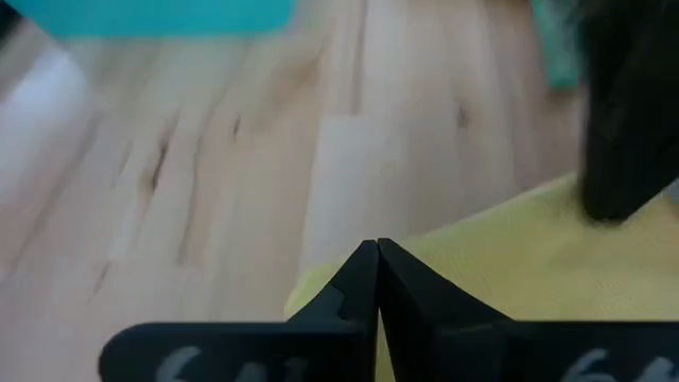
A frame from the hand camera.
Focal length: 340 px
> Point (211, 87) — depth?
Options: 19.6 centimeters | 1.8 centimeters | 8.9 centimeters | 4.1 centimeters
19.6 centimeters
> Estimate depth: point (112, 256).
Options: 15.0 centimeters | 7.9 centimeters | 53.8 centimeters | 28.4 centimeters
15.0 centimeters
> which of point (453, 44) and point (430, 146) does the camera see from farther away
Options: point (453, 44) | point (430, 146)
point (453, 44)
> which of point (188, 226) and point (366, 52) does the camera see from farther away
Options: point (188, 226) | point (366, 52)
point (366, 52)
